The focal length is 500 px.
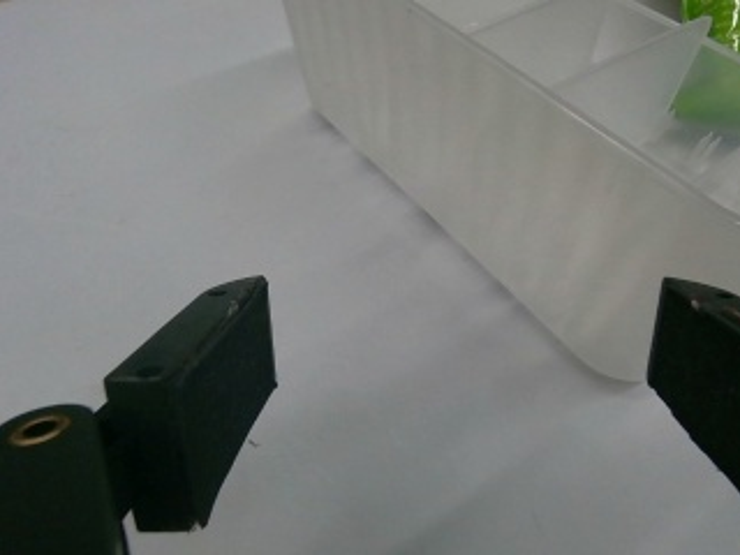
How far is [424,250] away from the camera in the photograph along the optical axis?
209 millimetres

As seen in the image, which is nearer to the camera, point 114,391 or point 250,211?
point 114,391

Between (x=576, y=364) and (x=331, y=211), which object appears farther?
(x=331, y=211)

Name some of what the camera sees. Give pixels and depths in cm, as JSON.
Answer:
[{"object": "container", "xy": [618, 174], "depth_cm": 11.2}]

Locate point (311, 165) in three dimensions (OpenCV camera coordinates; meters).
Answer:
(-0.027, -0.053, 0.242)

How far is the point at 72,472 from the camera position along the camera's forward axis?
5.9 cm

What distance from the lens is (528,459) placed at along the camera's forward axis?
0.158 m

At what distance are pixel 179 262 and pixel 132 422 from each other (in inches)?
5.94

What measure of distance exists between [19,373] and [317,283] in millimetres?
108

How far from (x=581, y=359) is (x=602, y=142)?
0.290 ft

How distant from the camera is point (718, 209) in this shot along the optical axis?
0.311 feet

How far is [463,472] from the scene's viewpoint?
156mm

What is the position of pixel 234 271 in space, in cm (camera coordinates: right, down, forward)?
(-5.4, -0.2, 20.7)

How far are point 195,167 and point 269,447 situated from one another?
141 mm

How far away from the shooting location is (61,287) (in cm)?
20.7

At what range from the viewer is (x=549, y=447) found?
15.9 cm

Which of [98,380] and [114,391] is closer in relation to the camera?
[114,391]

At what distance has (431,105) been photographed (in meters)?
0.166
